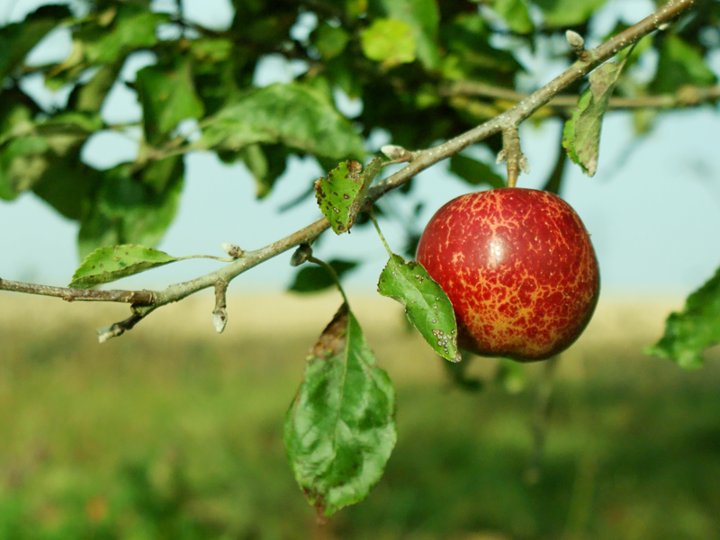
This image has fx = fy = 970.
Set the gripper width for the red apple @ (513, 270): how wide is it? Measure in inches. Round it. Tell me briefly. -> The breadth of the red apple @ (513, 270) is about 3 in.
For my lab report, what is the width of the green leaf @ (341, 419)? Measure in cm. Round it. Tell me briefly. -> The real width of the green leaf @ (341, 419) is roughly 4 cm.
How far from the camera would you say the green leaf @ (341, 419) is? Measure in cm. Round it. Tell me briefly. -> The depth of the green leaf @ (341, 419) is 35 cm.
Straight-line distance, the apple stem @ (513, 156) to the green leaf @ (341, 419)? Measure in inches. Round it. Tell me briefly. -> Measured point to point, the apple stem @ (513, 156) and the green leaf @ (341, 419) are 5 in apart.
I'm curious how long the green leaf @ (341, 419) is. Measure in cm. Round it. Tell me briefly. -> Taking its longest dimension, the green leaf @ (341, 419) measures about 8 cm.
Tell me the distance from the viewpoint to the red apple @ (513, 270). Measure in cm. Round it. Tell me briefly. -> The depth of the red apple @ (513, 270) is 36 cm.
